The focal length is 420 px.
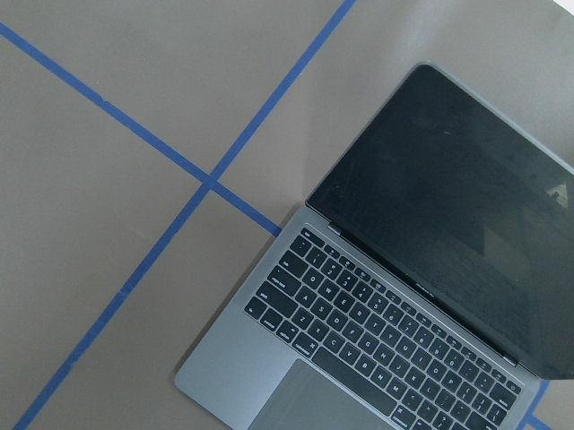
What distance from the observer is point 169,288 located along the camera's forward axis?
16.09 inches

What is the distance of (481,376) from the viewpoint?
421mm

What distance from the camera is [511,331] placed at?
0.396 m

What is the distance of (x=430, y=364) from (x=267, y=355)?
163 mm

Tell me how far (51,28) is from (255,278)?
0.329 meters

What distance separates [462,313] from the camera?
16.54 inches

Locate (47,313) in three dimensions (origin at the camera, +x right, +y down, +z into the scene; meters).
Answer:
(-0.230, 0.092, 0.397)

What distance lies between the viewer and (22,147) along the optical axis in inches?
16.16

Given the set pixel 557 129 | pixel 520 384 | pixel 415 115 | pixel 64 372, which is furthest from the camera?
pixel 557 129

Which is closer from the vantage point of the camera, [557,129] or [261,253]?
[261,253]

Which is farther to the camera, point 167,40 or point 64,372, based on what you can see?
point 167,40

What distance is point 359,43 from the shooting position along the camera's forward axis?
1.474 feet

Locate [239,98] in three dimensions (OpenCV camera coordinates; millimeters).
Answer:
(-49, -123, 433)

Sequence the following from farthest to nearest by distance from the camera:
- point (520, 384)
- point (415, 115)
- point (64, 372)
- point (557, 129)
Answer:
point (557, 129), point (520, 384), point (64, 372), point (415, 115)

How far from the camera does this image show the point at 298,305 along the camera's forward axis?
0.411 m

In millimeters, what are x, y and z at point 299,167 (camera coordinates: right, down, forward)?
(12, -51, 431)

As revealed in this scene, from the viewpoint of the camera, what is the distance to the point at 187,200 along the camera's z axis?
0.419 m

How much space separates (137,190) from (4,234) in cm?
13.3

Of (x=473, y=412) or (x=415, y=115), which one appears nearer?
(x=415, y=115)

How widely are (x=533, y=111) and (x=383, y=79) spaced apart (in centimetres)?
17.2

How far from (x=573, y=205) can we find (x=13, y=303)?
18.51 inches

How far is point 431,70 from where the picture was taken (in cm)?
24.5

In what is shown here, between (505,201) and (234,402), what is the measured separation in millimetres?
298
